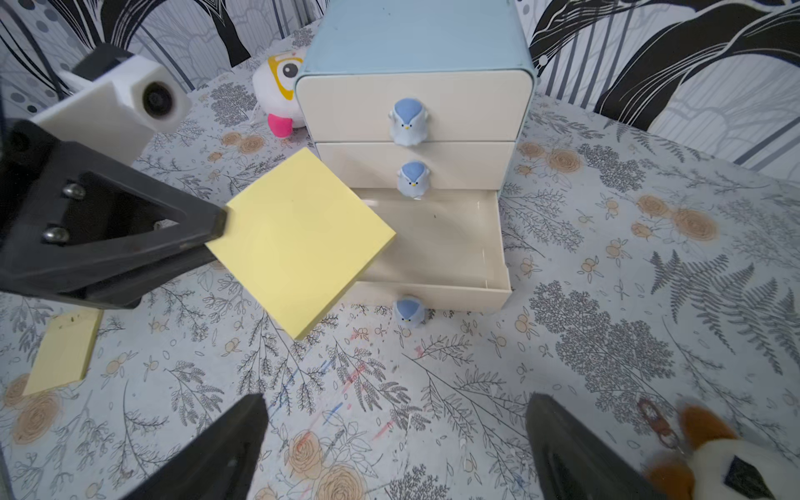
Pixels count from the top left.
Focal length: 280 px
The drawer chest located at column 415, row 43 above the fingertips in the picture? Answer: Yes.
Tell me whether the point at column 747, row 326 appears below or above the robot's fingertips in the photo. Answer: The point at column 747, row 326 appears above the robot's fingertips in the photo.
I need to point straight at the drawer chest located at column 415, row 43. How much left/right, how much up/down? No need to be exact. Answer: Roughly 12 mm to the right and 123 mm up.
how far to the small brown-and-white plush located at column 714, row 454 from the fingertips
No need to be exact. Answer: The fingertips are 248 mm from the small brown-and-white plush located at column 714, row 454.
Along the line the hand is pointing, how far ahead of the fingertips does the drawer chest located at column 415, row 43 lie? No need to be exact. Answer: Estimated 184 mm.
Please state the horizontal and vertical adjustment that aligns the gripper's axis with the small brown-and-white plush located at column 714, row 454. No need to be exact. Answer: To center the small brown-and-white plush located at column 714, row 454 on the tool axis, the gripper moves 215 mm to the right and 113 mm down.
